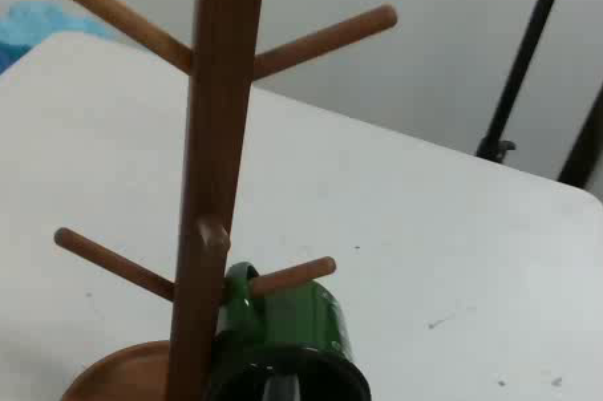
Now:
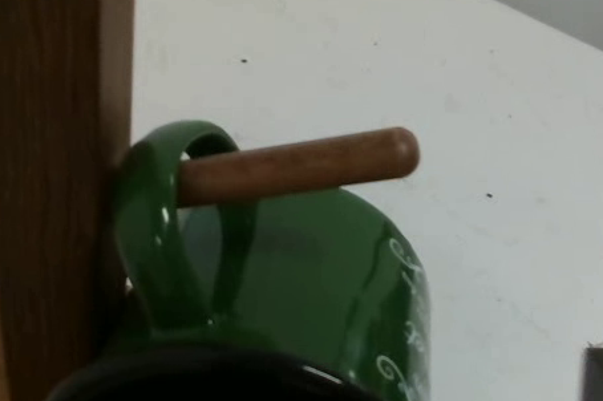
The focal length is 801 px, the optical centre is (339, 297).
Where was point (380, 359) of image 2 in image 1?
[333, 342]
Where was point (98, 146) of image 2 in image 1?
[219, 283]
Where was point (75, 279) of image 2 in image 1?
[204, 334]
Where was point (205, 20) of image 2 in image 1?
[152, 160]
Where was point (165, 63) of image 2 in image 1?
[137, 195]
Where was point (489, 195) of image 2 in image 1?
[355, 246]
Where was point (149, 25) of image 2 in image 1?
[119, 171]
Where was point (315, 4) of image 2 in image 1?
hidden
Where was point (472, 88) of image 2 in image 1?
[331, 176]
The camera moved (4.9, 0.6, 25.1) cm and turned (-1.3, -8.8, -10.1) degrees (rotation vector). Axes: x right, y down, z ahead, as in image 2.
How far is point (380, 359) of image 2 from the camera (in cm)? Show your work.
Same point in image 1: (333, 342)
Lens distortion: small
Without the rotation = (333, 342) rotated by (1.3, 8.8, 10.1) degrees = (450, 333)
Shift in x = 450 - 380 = 70 px
Pixels from centre = 450 - 339 = 111 px
Depth = (focal length · move right - pixels from centre · move ahead) / shift = (801 · 4.9 - 111 · 25.1) / 70 = (3924.9 - 2786.1) / 70 = 1138.8 / 70 = 16.3 cm
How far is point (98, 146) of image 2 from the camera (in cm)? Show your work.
Same point in image 1: (219, 283)
Lens distortion: small
Without the rotation = (219, 283) rotated by (1.3, 8.8, 10.1) degrees = (348, 255)
Shift in x = 348 - 98 = 250 px
Pixels from centre = 348 - 339 = 9 px
Depth = (focal length · move right - pixels from centre · move ahead) / shift = (801 · 4.9 - 9 · 25.1) / 250 = (3924.9 - 225.9) / 250 = 3699 / 250 = 14.8 cm
